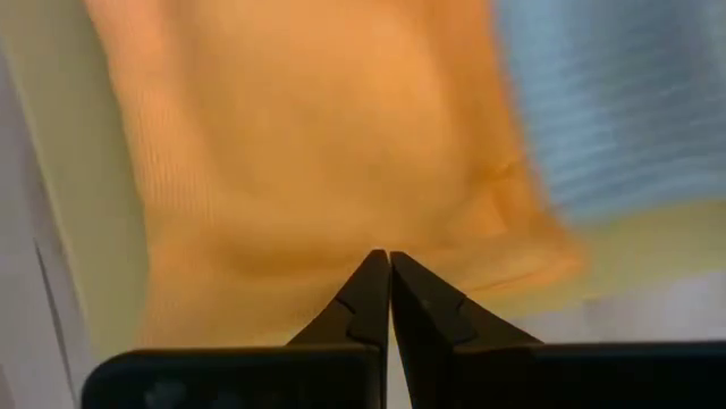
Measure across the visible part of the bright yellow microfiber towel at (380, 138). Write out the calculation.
Physical span ≈ 15.5 cm
Edge pixels: (136, 179), (513, 117)
Apparent span = √((513 - 136)² + (179 - 117)²) = 382 px
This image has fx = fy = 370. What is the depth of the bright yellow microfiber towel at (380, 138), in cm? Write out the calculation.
Depth = focal length × physical span / apparent span = 370 × 15.5 / 382 = 15.0 cm
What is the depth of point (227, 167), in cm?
15.1
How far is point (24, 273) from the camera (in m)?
0.189
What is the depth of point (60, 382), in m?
0.193
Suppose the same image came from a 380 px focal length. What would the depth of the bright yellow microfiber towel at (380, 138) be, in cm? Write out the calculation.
Depth = focal length × physical span / apparent span = 380 × 15.5 / 382 = 15.4 cm
